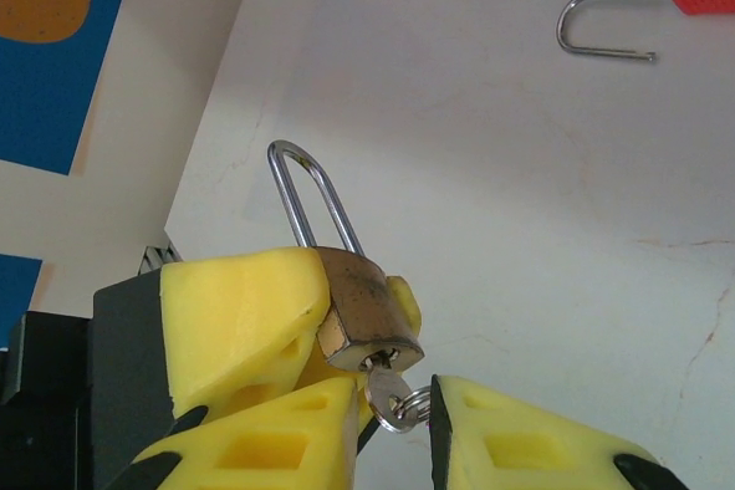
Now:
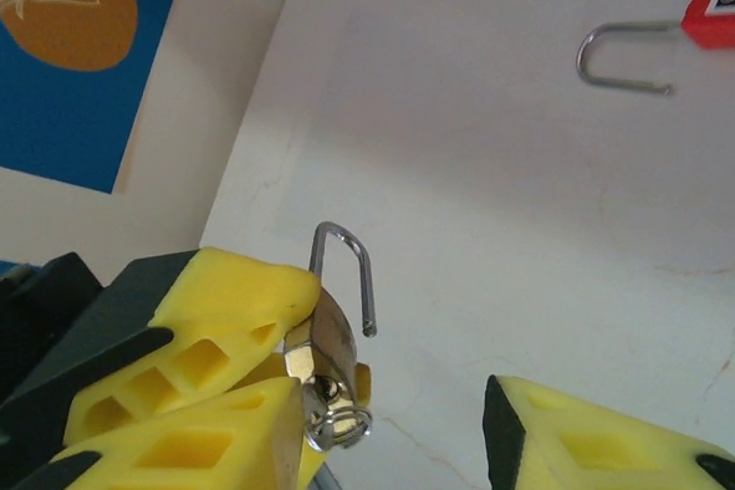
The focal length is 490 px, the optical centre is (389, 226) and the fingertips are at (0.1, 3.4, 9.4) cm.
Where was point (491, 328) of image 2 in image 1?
[470, 306]
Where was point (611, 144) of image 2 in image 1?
[592, 115]
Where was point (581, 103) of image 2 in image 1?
[561, 74]
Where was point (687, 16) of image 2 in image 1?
out of view
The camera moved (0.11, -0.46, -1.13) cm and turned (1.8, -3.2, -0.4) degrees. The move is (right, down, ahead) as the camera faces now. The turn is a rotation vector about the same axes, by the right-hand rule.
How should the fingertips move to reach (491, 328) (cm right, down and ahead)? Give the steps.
Match in image 1: (470, 306)
Lens distortion: small
Without the rotation = (470, 306) rotated by (-1.8, 3.2, 0.4) degrees = (498, 324)
Shift in x = 498 - 491 = 7 px, too small to triangulate
Depth by eye ≈ 26.4 cm
Right of the camera = (x - centre x) · depth / focal length = (491 - 389) · 26.4 / 490 = 5.5 cm
Down from the camera = (y - centre y) · depth / focal length = (328 - 226) · 26.4 / 490 = 5.5 cm
From the fingertips = (right, down, depth) - fingertips = (5.5, 5.5, 26.4) - (0.1, 3.4, 9.4) = (5.4, 2.1, 17.0) cm
Between the fingers? no
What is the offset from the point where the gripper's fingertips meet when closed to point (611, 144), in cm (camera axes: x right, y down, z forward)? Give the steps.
Match in image 1: (592, 115)
Lens distortion: small
Without the rotation = (592, 115) rotated by (-1.8, 3.2, 0.4) degrees = (624, 130)
Shift in y = 130 - 144 = -14 px
Pixels from centre = 130 - 226 = -96 px
Depth = (focal length · move down - pixels from centre · move ahead) / shift = (490 · (-0.46) - (-96) · (-1.13)) / (-14) = (-225.4 - 108.48) / (-14) = -333.88 / (-14) = 23.8 cm
Right of the camera = (x - centre x) · depth / focal length = (611 - 389) · 23.8 / 490 = 10.8 cm
Down from the camera = (y - centre y) · depth / focal length = (144 - 226) · 23.8 / 490 = -4.0 cm
From the fingertips = (right, down, depth) - fingertips = (10.8, -4.0, 23.8) - (0.1, 3.4, 9.4) = (10.7, -7.4, 14.4) cm
Between the fingers? no
